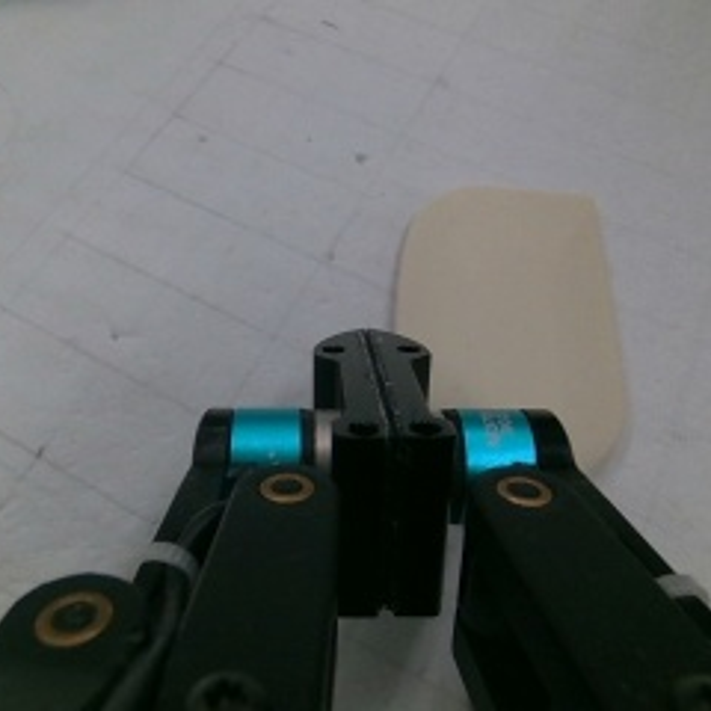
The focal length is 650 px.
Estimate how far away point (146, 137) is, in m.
0.143
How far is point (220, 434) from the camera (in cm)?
8.4
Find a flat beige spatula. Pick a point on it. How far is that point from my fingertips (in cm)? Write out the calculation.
Where the fingertips would meet: at (357, 398), depth ≈ 11.4 cm
Flat beige spatula: at (516, 318), depth ≈ 12.5 cm
Forward = object depth − fingertip depth = 12.5 − 11.4 = 1.1 cm
Right of the fingertips ≈ 3.2 cm
Down from the fingertips ≈ -1.5 cm
Distance = √(forward² + right² + down²) = √(1.1² + 3.2² + (-1.5)²) = 3.7 cm
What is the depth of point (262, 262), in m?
0.129
